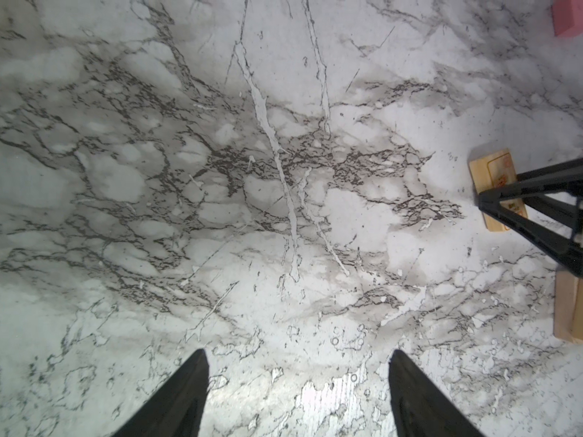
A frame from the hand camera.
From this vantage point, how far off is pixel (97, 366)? Roughly 145 millimeters.
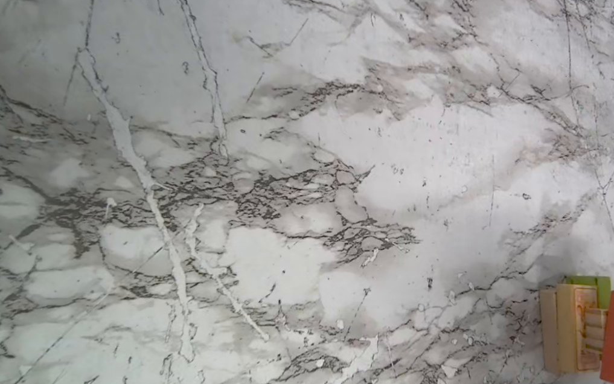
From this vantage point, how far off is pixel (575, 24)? Roughly 356 millimeters.
